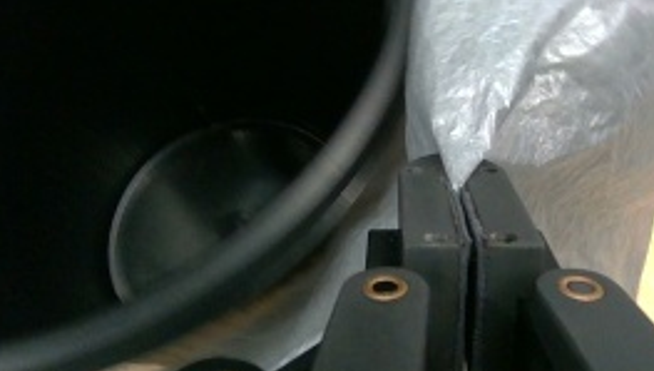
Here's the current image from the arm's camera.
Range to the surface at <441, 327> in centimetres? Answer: 8.2 cm
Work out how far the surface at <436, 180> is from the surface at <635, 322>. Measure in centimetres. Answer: 5.0 cm
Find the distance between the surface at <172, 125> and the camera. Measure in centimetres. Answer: 40.2 cm
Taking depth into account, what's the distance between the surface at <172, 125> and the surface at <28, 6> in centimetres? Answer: 12.4 cm
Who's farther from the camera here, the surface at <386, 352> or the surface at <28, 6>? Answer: the surface at <28, 6>
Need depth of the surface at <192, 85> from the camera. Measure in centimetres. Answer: 38.2 cm
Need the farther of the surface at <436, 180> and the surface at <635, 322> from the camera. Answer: the surface at <436, 180>
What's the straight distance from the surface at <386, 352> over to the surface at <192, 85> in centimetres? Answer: 34.6 cm
